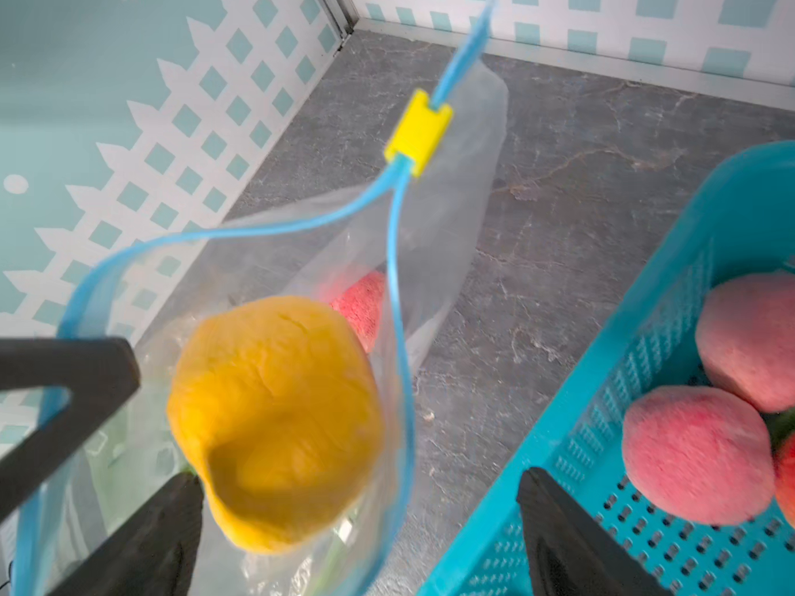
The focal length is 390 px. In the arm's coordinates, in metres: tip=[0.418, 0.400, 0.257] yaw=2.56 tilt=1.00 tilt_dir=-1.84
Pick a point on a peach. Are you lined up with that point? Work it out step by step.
Peach: pixel (697, 456)
Where the gripper would land if lowered vertically: (498, 500)
Gap right in the image ≈ 0.110 m
Gap up in the image ≈ 0.021 m
Image right, in the arm's axes = (cos(yaw), sin(yaw)) = (cos(2.56), sin(2.56)) = (-0.836, 0.549)
Image up, in the arm's axes = (-sin(yaw), cos(yaw)) = (-0.549, -0.836)
Move = gap right · image right + gap up · image up = 0.110 · (-0.836, 0.549) + 0.021 · (-0.549, -0.836) = (-0.103, 0.043) m
Goal = tip + move = (0.418, 0.400) + (-0.103, 0.043) = (0.315, 0.443) m
Distance to move = √((-0.103)² + 0.043²) = 0.112 m
Lined up (within 0.02 m)? 0.112 ≥ 0.02, so no
